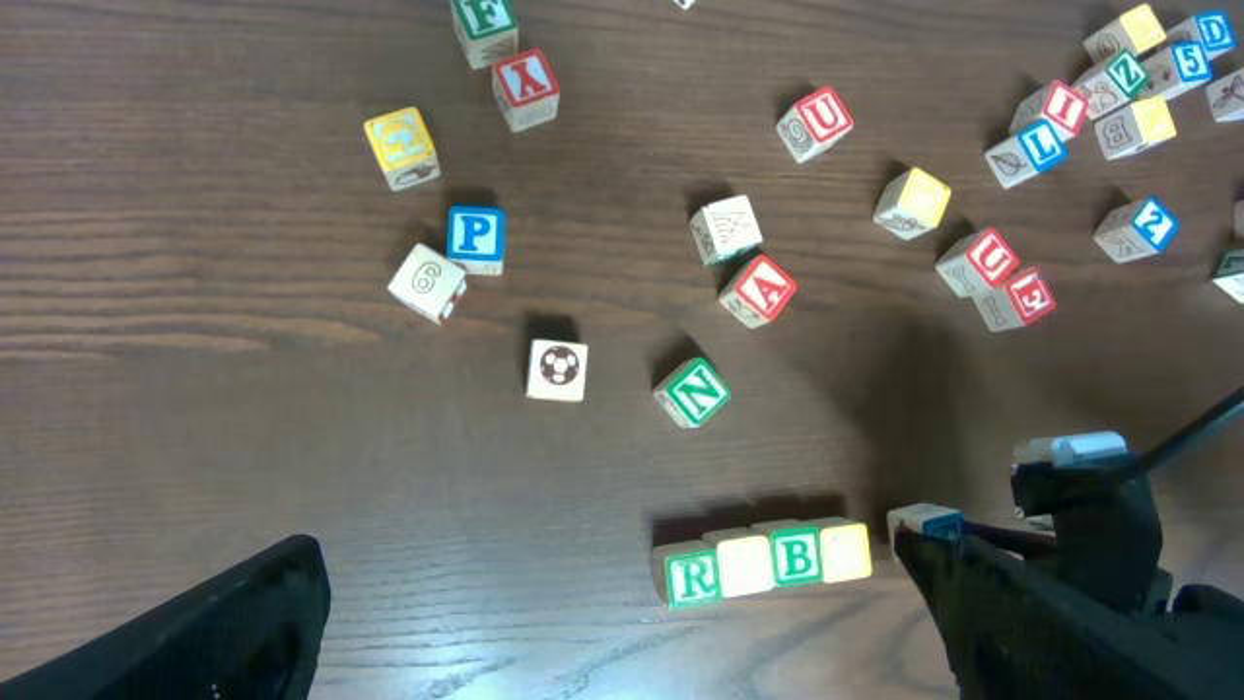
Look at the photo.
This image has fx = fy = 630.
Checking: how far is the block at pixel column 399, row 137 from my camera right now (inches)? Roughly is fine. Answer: about 13 inches
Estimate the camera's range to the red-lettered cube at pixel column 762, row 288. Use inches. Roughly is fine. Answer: about 14 inches
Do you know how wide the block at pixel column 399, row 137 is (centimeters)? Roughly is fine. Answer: about 3 centimeters
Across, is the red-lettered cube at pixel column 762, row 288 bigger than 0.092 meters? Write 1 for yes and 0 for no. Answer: 0
